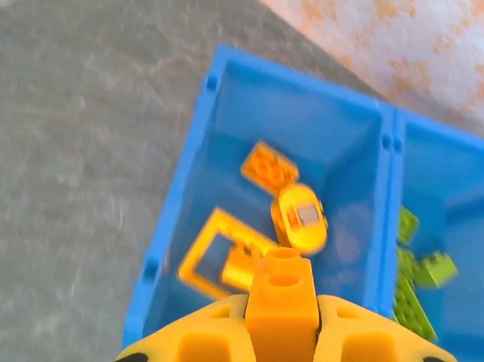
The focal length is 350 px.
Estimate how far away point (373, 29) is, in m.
0.394
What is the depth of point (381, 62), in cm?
41.9
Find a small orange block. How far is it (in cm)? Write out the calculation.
Pixel: (282, 311)
Endpoints: (245, 323), (318, 323)
Span in pixels = 318 - 245 = 73 px
Real span ≈ 1.5 cm
Distance from the camera = focal length · real span / span in pixels = 350 · 1.5 / 73 = 7.2 cm
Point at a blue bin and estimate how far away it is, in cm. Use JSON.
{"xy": [472, 189], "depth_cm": 36.6}
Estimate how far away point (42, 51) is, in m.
0.338
